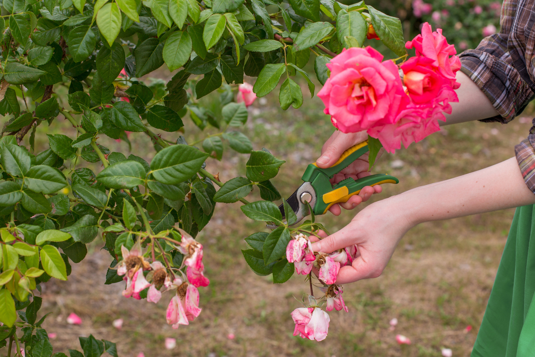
A gripper closing on the pink rose flower at 361,90 needs an opening of about 10.0 centimetres.
Seen from the camera, of the pruning shears and the pink rose flower at 361,90 the further one is the pruning shears.
The yellow shear handle at 345,194 appears at a camera distance of 98.5 centimetres.
